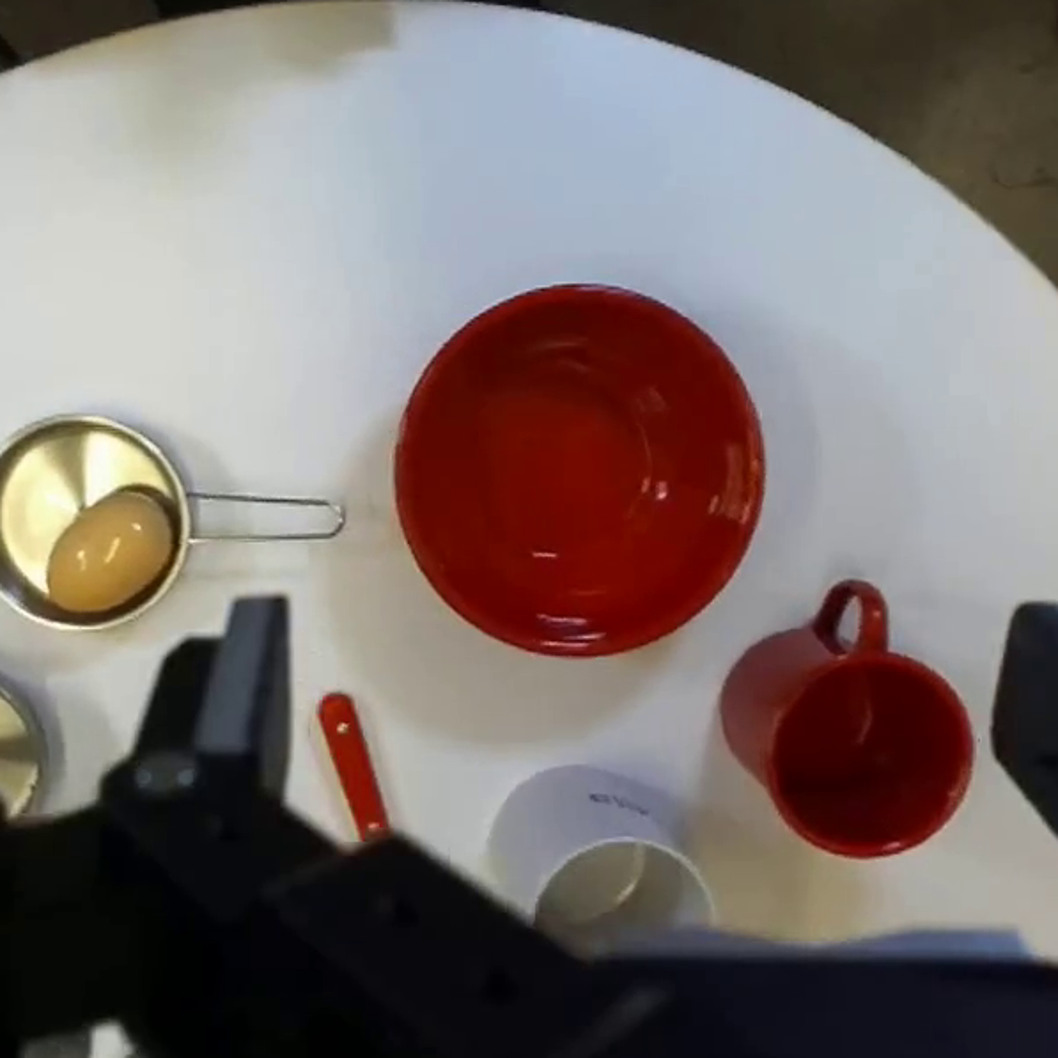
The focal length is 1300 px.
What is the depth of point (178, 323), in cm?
61.3
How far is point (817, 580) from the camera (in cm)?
60.9
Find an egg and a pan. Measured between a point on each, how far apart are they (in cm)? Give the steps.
Egg: at (114, 553), depth ~ 60.6 cm
Pan: at (36, 493), depth ~ 61.0 cm
Offset across the image ~ 4.7 cm
Depth offset = 61.0 - 60.6 = 0.4 cm
Total distance = sqrt(offset across the image**2 + depth offset**2) = sqrt(4.7**2 + 0.4**2) = 4.7 cm
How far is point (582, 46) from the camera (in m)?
0.60
